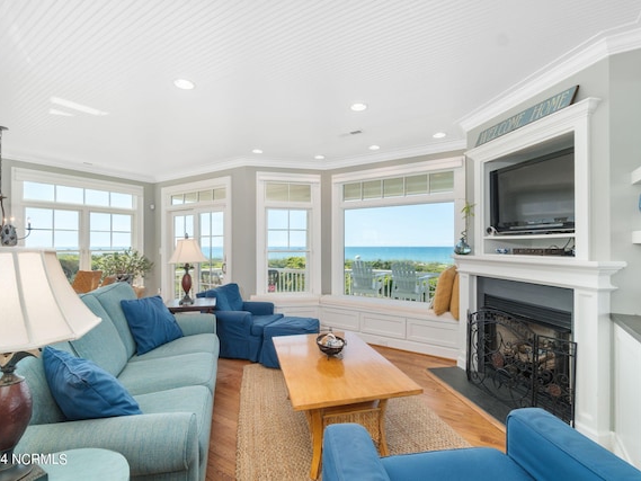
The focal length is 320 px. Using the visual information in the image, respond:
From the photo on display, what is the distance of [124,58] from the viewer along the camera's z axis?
220 cm

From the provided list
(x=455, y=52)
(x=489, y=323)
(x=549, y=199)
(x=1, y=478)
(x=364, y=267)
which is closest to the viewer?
(x=1, y=478)

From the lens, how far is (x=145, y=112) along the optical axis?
312cm

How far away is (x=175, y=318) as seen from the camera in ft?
10.7

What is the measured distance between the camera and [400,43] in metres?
2.02

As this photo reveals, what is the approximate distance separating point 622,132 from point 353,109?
6.54 ft

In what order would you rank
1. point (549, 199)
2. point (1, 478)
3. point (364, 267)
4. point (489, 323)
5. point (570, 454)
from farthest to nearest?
point (364, 267), point (489, 323), point (549, 199), point (570, 454), point (1, 478)

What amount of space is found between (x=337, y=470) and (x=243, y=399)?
2.03 meters

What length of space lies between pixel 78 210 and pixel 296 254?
3614 mm

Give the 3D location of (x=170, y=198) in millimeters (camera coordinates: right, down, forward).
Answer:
(-2723, -760, 5846)

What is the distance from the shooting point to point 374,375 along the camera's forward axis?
7.18 ft

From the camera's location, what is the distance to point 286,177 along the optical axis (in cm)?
489

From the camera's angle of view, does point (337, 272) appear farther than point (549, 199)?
Yes

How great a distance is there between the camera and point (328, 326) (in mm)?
4725

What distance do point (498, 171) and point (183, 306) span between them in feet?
11.9

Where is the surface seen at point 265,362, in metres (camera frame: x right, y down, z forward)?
(-0.61, 1.34, 3.52)

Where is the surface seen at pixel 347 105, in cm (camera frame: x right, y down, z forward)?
(25, -125, 293)

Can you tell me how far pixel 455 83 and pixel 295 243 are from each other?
315 centimetres

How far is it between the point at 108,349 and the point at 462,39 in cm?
308

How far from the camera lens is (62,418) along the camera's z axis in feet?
4.73

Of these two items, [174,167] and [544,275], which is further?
[174,167]

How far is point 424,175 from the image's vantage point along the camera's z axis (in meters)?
4.20

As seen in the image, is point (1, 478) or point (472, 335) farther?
point (472, 335)
